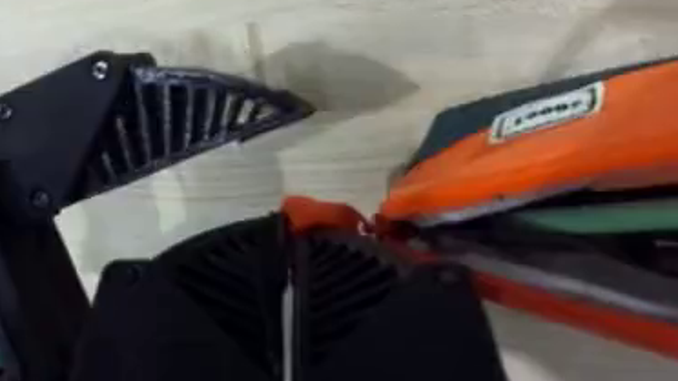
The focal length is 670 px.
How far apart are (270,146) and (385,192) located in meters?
0.064

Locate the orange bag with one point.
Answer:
[677, 130]

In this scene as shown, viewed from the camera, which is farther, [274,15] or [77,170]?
[274,15]

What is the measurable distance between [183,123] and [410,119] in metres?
0.121

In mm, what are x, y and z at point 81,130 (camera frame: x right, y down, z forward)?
(-79, -18, 197)

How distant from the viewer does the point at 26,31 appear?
396 mm

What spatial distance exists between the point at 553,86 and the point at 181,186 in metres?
0.198

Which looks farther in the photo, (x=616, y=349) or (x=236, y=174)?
(x=236, y=174)

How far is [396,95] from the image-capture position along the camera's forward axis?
0.299m

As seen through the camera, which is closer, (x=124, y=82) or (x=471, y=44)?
(x=124, y=82)

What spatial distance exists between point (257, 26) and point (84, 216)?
165mm

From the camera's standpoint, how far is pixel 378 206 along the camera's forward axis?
310 millimetres

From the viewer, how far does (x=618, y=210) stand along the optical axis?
8.79 inches

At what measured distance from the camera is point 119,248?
15.16 inches

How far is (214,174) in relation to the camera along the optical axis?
348 mm

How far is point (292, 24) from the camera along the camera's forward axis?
0.316 metres

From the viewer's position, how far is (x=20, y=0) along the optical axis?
0.395m

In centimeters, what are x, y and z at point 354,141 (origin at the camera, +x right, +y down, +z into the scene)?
(0.7, -2.3, 31.1)
